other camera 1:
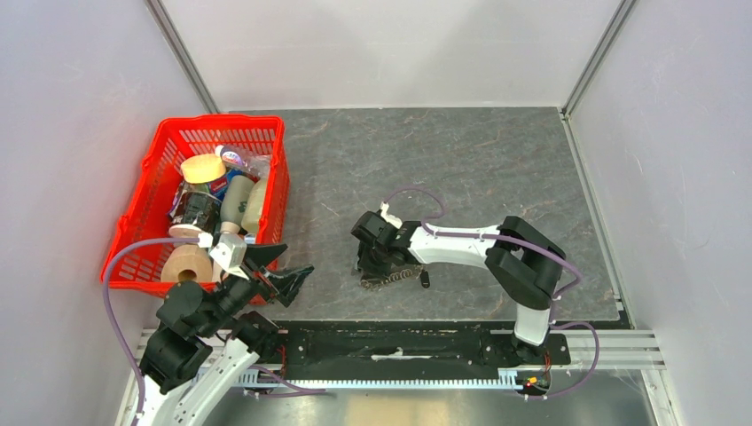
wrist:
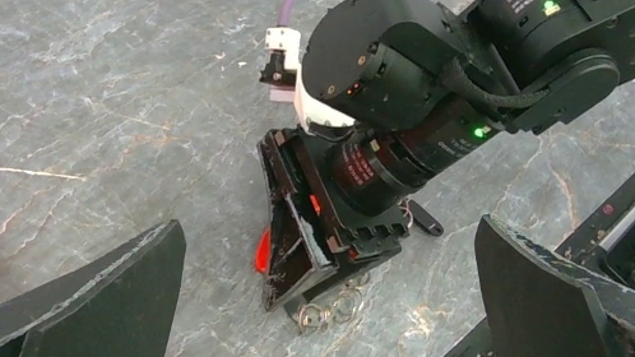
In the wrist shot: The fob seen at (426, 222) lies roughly 15.0 inches from the fingertips.
